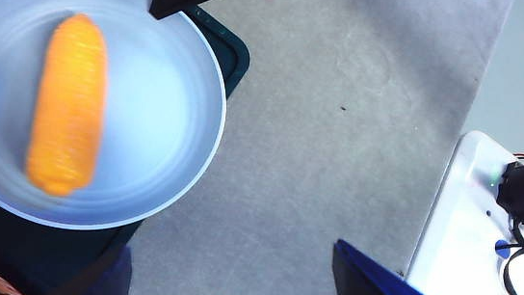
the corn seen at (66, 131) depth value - 30.0 cm
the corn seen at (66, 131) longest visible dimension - 14.0 cm
